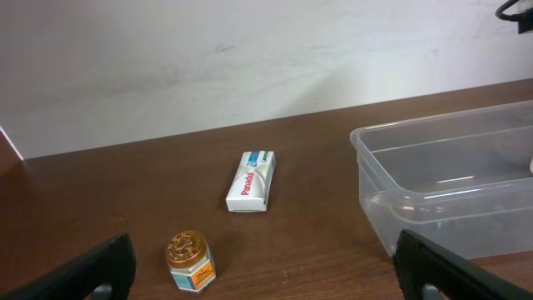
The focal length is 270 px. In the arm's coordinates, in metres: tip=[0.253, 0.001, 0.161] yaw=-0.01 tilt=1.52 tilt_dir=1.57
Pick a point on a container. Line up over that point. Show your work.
Container: pixel (446, 177)
Where the gripper would land: below the picture
Error right in the picture ≈ 0.216 m
Error up in the picture ≈ 0.221 m
Picture right, in the arm's axes = (cos(yaw), sin(yaw)) = (cos(-0.01), sin(-0.01)) = (1.000, -0.010)
Picture up, in the arm's axes = (-sin(yaw), cos(yaw)) = (0.010, 1.000)
Move = error right * picture right + error up * picture up = 0.216 * (1.000, -0.010) + 0.221 * (0.010, 1.000) = (0.218, 0.219) m
Target = tip + move = (0.253, 0.001) + (0.218, 0.219) = (0.471, 0.220) m
Distance to move = sqrt(0.218^2 + 0.219^2) = 0.309 m
Lined up already (within 0.02 m)? 0.309 >= 0.02, so no
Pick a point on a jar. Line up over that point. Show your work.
Jar: pixel (189, 258)
Where the gripper would land: below the picture
Error right in the picture ≈ -0.087 m
Error up in the picture ≈ 0.101 m
Picture right, in the arm's axes = (cos(yaw), sin(yaw)) = (cos(-0.01), sin(-0.01)) = (1.000, -0.010)
Picture up, in the arm's axes = (-sin(yaw), cos(yaw)) = (0.010, 1.000)
Move = error right * picture right + error up * picture up = -0.087 * (1.000, -0.010) + 0.101 * (0.010, 1.000) = (-0.086, 0.102) m
Target = tip + move = (0.253, 0.001) + (-0.086, 0.102) = (0.167, 0.103) m
Distance to move = sqrt((-0.086)^2 + 0.102^2) = 0.133 m
Lined up already (within 0.02 m)? 0.133 >= 0.02, so no
